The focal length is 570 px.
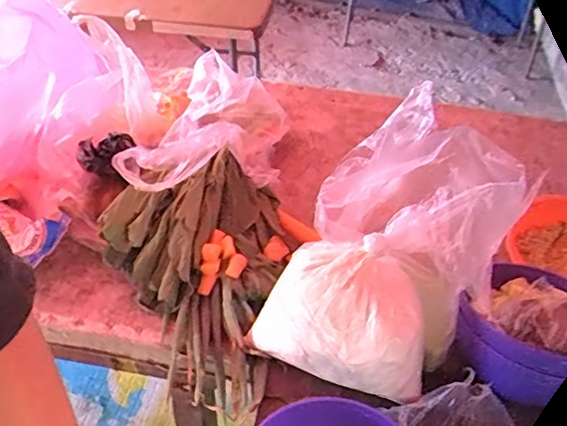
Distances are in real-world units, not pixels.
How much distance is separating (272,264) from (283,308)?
11.9cm

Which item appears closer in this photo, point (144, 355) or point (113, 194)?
point (144, 355)

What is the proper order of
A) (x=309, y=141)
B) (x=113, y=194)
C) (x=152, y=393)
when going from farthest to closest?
(x=152, y=393), (x=309, y=141), (x=113, y=194)

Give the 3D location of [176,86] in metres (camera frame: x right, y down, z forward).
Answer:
(-0.169, -0.201, 0.898)

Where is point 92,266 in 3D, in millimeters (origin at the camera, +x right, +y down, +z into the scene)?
(-225, 63, 667)

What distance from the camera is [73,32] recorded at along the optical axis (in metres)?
0.697

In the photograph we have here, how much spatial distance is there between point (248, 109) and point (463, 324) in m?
0.402

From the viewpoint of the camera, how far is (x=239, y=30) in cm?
172.7

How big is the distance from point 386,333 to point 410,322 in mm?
28

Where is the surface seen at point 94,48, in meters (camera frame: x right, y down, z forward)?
(-0.243, -0.212, 0.731)

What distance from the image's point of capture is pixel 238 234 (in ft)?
2.202

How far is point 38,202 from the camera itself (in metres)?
0.681

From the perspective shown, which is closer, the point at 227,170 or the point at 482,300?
the point at 482,300

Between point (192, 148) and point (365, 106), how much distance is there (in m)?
0.473

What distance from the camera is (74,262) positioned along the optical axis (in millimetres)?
673

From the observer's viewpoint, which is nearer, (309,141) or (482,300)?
(482,300)

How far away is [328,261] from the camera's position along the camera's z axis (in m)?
0.530

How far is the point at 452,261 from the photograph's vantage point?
547mm

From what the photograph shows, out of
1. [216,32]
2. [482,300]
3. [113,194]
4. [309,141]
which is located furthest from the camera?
[216,32]

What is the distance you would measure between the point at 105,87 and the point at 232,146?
18.4 cm

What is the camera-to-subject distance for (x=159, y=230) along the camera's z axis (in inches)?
25.49

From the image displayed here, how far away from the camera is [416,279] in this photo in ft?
1.884

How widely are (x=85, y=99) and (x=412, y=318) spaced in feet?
1.609
